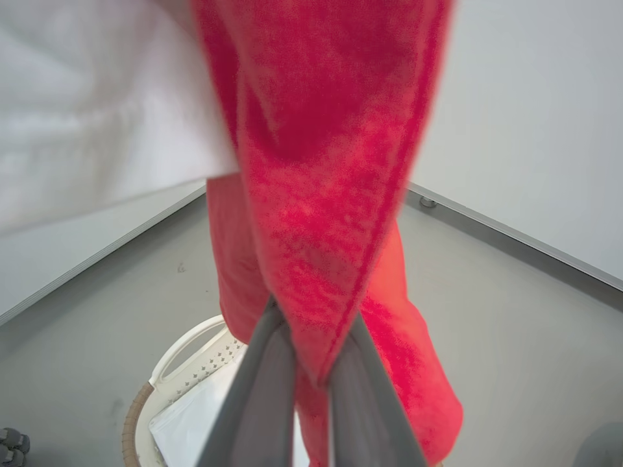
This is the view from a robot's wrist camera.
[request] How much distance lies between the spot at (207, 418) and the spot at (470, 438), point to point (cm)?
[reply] 35.3 cm
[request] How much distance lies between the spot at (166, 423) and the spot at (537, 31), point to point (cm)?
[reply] 67.2 cm
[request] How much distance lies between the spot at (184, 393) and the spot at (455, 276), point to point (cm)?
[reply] 50.2 cm
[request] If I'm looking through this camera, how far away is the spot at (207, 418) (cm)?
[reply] 39.0 cm
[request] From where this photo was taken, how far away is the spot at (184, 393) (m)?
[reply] 0.402 m
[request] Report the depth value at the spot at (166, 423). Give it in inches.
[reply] 14.9 in
